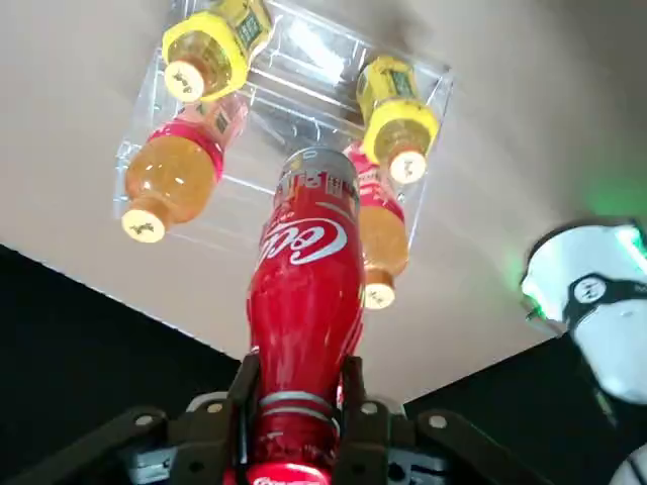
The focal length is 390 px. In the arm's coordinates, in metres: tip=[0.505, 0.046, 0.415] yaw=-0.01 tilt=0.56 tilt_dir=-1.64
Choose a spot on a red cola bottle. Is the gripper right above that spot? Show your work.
Red cola bottle: at (306, 288)
Where the gripper would land: (335, 73)
Gap right in the picture ≈ 0.002 m
Gap up in the picture ≈ 0.036 m, ignoring height (the point only appears below the landing spot because of the viewpoint)
Picture right, in the arm's axes = (cos(yaw), sin(yaw)) = (cos(-0.01), sin(-0.01)) = (1.000, -0.010)
Picture up, in the arm's axes = (-sin(yaw), cos(yaw)) = (0.010, 1.000)
Move = gap right × picture right + gap up × picture up = 0.002 × (1.000, -0.010) + 0.036 × (0.010, 1.000) = (0.002, 0.036) m
New position = tip + move = (0.505, 0.046) + (0.002, 0.036) = (0.507, 0.082) m
Length of the move = √(0.002² + 0.036²) = 0.036 m
Lined up (within 0.02 m)? 0.036 ≥ 0.02, so no
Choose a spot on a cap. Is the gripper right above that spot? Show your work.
Cap: at (380, 293)
Where the gripper would land: (335, 73)
Gap right in the picture ≈ 0.044 m
Gap up in the picture ≈ -0.082 m
Picture right, in the arm's axes = (cos(yaw), sin(yaw)) = (cos(-0.01), sin(-0.01)) = (1.000, -0.010)
Picture up, in the arm's axes = (-sin(yaw), cos(yaw)) = (0.010, 1.000)
Move = gap right × picture right + gap up × picture up = 0.044 × (1.000, -0.010) + (-0.082) × (0.010, 1.000) = (0.043, -0.082) m
New position = tip + move = (0.505, 0.046) + (0.043, -0.082) = (0.548, -0.036) m
Length of the move = √(0.043² + (-0.082)²) = 0.093 m
Lined up (within 0.02 m)? 0.093 ≥ 0.02, so no
